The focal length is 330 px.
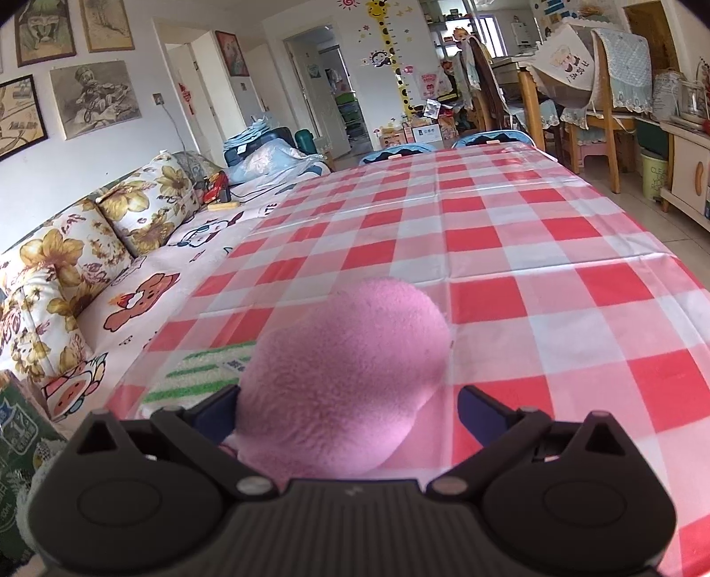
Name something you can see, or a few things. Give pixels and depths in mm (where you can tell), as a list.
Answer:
- pink plush (342, 372): 117 mm
- sofa (89, 266): 829 mm
- cabinet (683, 169)

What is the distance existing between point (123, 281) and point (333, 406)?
1119 mm

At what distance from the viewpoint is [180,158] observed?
1.420 m

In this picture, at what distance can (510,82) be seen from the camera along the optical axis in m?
1.479

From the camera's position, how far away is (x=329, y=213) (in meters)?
0.508

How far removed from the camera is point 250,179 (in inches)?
63.46

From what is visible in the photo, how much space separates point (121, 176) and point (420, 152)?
1.400 metres

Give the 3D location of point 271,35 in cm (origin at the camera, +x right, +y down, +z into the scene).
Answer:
(-102.9, -344.1, 295.9)

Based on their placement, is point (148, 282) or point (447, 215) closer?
point (447, 215)

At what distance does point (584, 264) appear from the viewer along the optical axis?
227mm

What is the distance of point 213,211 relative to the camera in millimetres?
1339

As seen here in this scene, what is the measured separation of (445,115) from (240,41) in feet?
8.052

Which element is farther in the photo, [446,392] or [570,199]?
[570,199]

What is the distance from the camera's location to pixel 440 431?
15.9 centimetres

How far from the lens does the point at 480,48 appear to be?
1316 millimetres

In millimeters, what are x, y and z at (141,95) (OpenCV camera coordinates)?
(-1260, -1280, 1338)

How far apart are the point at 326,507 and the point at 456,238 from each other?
12.38 inches
